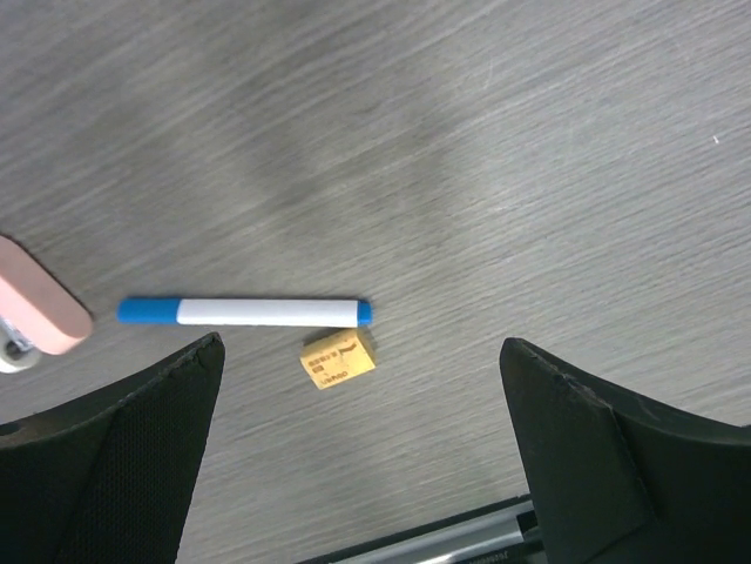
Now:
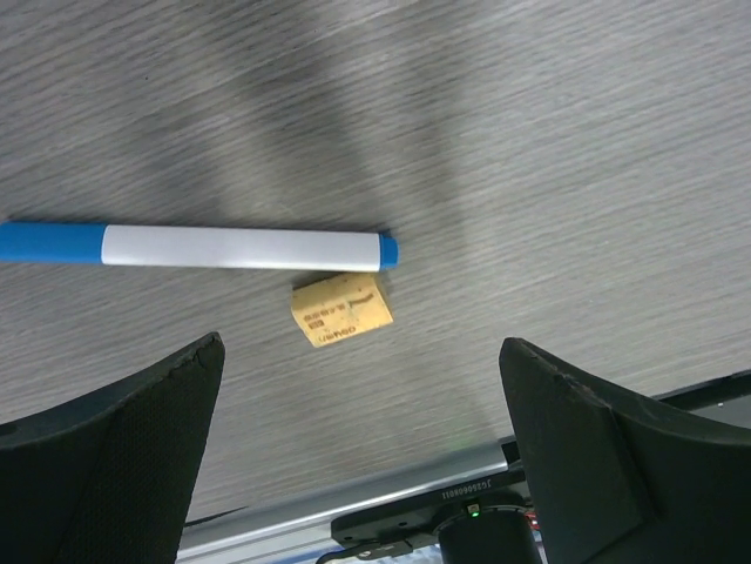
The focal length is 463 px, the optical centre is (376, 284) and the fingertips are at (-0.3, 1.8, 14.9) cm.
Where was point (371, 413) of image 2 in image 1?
[379, 463]
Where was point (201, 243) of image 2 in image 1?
[239, 309]
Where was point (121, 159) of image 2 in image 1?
[194, 256]
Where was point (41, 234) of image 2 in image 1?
[144, 305]
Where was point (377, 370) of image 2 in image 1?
[377, 419]
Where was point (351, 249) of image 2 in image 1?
[338, 311]
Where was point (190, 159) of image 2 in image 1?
[234, 254]
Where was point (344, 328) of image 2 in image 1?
[339, 372]
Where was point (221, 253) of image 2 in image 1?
[252, 315]
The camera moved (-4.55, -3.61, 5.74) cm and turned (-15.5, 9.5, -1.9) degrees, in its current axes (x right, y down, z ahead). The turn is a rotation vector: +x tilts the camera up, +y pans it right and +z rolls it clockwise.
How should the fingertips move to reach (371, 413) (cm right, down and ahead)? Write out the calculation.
Match in image 1: (379, 463)
Lens distortion: small
With the camera's turn undone = (379, 463) rotated by (15.5, -9.5, 1.9) degrees = (300, 330)
Parallax in y = 330 - 413 = -83 px
Pixels from centre = 330 - 284 = 46 px
Depth = (focal length * move down - pixels from centre * move ahead) / parallax = (463 * (-3.61) - 46 * 5.74) / (-83) = (-1671.43 - 264.04) / (-83) = -1935.47 / (-83) = 23.3 cm
Right of the camera = (x - centre x) * depth / focal length = (371 - 376) * 23.3 / 463 = -0.3 cm
Down from the camera = (y - centre y) * depth / focal length = (413 - 284) * 23.3 / 463 = 6.5 cm
Offset = (right, down, depth) - fingertips = (-0.3, 6.5, 23.3) - (-0.3, 1.8, 14.9) = (0.0, 4.7, 8.4) cm
Between the fingers? no
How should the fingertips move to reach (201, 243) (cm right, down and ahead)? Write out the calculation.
Match in image 1: (239, 309)
Lens distortion: small
With the camera's turn undone = (239, 309) rotated by (15.5, -9.5, 1.9) degrees = (147, 173)
Parallax in y = 173 - 243 = -70 px
Pixels from centre = 173 - 284 = -111 px
Depth = (focal length * move down - pixels from centre * move ahead) / parallax = (463 * (-3.61) - (-111) * 5.74) / (-70) = (-1671.43 - (-637.14)) / (-70) = -1034.29 / (-70) = 14.8 cm
Right of the camera = (x - centre x) * depth / focal length = (201 - 376) * 14.8 / 463 = -5.6 cm
Down from the camera = (y - centre y) * depth / focal length = (243 - 284) * 14.8 / 463 = -1.3 cm
Offset = (right, down, depth) - fingertips = (-5.6, -1.3, 14.8) - (-0.3, 1.8, 14.9) = (-5.3, -3.1, -0.1) cm
Between the fingers? no
